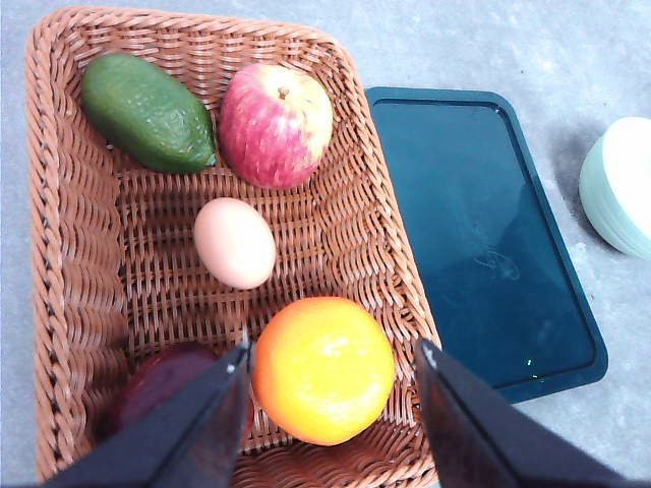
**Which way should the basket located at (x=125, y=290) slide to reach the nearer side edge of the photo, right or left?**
left

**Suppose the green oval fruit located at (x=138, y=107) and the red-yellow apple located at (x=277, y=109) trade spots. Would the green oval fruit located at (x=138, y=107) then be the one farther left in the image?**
no

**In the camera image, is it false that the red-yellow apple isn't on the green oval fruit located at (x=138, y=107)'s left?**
no

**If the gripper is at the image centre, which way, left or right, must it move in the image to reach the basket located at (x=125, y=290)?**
left

